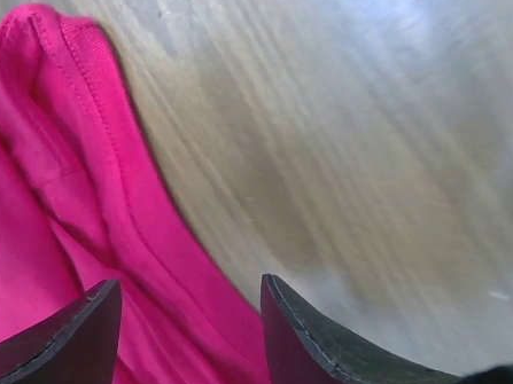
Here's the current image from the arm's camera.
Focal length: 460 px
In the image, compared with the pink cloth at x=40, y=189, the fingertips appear lower.
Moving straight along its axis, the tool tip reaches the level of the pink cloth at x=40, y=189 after 3.1 in.
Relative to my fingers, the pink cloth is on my left.
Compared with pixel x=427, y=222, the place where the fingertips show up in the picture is lower.
